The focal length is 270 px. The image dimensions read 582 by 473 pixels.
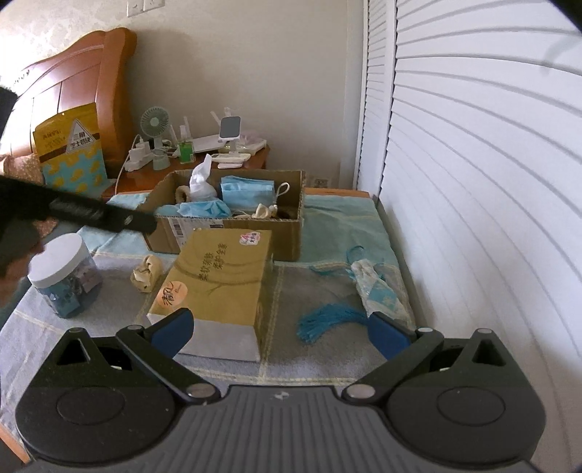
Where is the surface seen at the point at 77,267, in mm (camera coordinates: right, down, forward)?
(-252, 22, 263)

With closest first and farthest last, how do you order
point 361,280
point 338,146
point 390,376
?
1. point 390,376
2. point 361,280
3. point 338,146

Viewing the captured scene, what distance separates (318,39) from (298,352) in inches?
37.95

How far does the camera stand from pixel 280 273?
0.33 metres

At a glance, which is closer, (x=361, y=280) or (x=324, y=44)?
(x=361, y=280)

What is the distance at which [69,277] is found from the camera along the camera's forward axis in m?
0.25

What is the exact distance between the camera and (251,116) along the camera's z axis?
0.92m

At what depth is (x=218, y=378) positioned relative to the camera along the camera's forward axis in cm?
22.1

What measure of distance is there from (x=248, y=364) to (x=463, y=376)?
208mm

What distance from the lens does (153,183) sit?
2.362ft

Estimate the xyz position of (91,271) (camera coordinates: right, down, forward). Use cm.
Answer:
(-25.8, 2.9, 29.8)

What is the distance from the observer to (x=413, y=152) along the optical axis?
1.072 feet

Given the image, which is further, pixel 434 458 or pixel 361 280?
pixel 361 280

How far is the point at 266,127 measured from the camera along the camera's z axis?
0.94 m

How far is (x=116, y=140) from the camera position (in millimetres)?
779

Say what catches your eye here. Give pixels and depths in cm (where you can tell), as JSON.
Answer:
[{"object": "cream wad", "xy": [146, 274], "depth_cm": 29.6}, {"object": "jar", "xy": [64, 276], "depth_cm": 24.3}, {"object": "blue cord", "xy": [355, 254]}, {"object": "blue tassel", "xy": [327, 322], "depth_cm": 25.6}, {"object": "white cloth", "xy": [199, 180], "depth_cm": 39.7}, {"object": "gold tissue box", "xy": [218, 287], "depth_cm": 23.0}]

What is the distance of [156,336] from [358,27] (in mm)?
1015

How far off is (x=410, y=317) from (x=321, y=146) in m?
0.85
